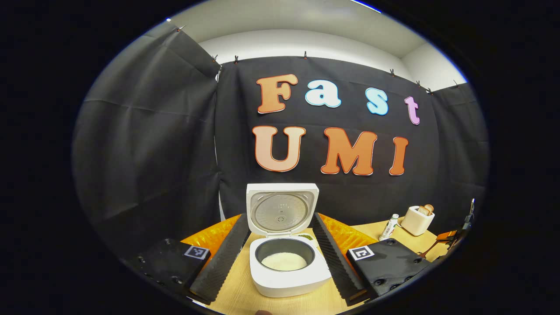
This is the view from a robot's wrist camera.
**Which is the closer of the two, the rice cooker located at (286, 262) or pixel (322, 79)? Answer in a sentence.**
The rice cooker located at (286, 262) is in front.

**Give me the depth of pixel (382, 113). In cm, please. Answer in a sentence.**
It's 72.8cm away.

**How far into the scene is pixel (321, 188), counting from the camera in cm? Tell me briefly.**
About 82.8cm from the camera.

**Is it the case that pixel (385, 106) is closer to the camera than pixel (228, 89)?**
Yes.

